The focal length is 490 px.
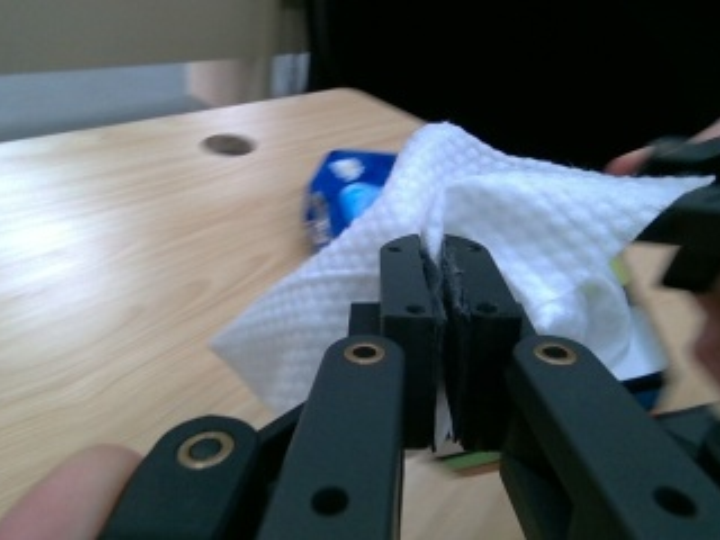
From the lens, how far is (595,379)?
0.065m

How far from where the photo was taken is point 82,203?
36.6 cm

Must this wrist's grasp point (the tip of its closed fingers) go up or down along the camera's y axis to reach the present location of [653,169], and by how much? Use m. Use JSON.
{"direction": "up", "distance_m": 0.034}

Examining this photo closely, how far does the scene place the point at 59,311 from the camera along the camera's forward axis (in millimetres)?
279

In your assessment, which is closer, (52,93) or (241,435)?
(241,435)

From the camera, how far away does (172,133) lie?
0.478 m

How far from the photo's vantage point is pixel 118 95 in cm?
185.0

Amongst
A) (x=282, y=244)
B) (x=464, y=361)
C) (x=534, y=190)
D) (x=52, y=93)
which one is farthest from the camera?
(x=52, y=93)

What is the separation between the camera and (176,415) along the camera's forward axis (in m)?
0.238

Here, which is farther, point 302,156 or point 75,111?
point 75,111

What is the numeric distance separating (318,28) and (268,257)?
1257mm

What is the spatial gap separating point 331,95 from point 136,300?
434 mm

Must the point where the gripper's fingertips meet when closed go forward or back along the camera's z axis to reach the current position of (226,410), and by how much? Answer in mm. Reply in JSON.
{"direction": "forward", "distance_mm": 133}

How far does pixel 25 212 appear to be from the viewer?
1.134 ft

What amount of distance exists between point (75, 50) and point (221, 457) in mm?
1688

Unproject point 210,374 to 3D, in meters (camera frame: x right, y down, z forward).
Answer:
(-0.078, 0.055, 0.260)

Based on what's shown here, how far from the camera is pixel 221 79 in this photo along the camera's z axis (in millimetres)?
2007

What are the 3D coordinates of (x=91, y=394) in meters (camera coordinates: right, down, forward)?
(-0.130, 0.061, 0.241)

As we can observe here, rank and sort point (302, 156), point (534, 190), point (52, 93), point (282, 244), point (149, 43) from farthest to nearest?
point (52, 93) > point (149, 43) > point (302, 156) > point (282, 244) > point (534, 190)

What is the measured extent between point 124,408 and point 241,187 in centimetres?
22.7

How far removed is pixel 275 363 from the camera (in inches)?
5.52

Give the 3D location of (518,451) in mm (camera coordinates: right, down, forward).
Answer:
(25, 28, 75)

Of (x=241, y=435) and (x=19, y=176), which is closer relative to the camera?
(x=241, y=435)

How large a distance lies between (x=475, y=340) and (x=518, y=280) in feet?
0.135

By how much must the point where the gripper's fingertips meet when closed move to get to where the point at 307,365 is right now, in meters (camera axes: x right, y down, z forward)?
(-0.028, 0.023, 0.020)

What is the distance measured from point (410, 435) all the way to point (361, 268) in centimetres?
5.2

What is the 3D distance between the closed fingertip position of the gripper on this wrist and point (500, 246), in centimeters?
2.4
